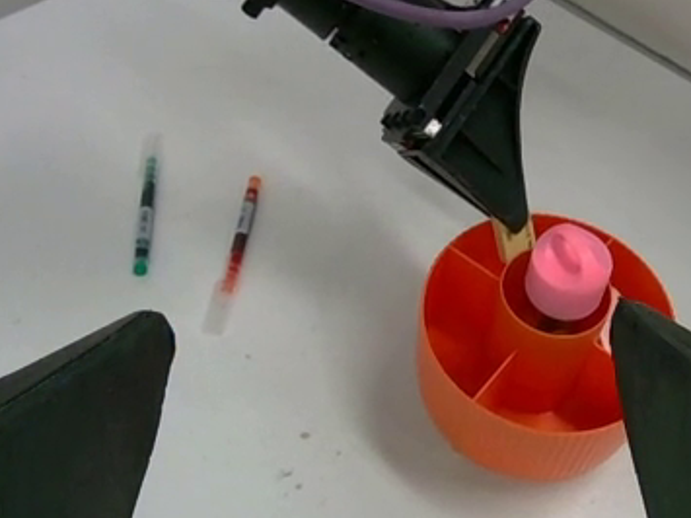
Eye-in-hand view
Identify whichever of pixel <316, 343> and pixel <191, 137> lies farther from the camera.
pixel <191, 137>
Judge whether pixel <452, 433> lies more than 300 mm away from the camera.
yep
How far is pixel <316, 343> located from pixel <452, 433>? A rough figure will do.
126 mm
camera to pixel <487, 306> longer than camera to pixel <382, 180>?
nope
Please tell me the depth of pixel <259, 435> as seen from the camera. A rough figure will do.
496 mm
